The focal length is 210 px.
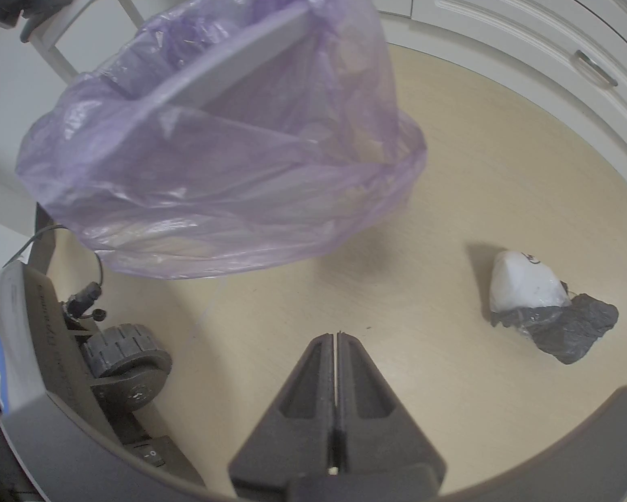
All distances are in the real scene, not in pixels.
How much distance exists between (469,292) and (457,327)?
0.05 metres

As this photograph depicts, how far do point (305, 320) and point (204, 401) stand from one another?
0.664 feet

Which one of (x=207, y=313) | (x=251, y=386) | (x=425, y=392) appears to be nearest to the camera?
(x=425, y=392)

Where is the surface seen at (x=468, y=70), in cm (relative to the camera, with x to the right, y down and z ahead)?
(35.2, -40.9, 29.8)

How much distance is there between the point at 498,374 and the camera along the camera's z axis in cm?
18.8

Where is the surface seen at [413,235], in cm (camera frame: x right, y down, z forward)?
(12.8, -1.8, 25.2)

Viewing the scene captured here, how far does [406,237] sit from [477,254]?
0.333 feet

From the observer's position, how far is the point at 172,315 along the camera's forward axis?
0.30 meters

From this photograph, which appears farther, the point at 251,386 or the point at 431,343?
the point at 251,386

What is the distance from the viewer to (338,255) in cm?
26.6

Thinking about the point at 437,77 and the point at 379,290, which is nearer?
the point at 379,290

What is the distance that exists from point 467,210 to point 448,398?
0.25 m

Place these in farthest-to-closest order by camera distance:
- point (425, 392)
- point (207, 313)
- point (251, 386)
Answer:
1. point (207, 313)
2. point (251, 386)
3. point (425, 392)

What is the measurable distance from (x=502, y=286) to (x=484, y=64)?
0.49m

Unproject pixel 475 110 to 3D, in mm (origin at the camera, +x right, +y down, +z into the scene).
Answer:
(302, -258, 273)

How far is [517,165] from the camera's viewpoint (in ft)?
0.78

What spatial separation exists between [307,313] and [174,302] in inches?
8.49

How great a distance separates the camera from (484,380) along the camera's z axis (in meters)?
0.19

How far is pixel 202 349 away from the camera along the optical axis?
0.899 feet

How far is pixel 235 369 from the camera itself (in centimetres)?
25.8

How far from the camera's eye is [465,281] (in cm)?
22.5

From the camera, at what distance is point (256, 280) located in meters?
0.28

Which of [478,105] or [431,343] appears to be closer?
[431,343]
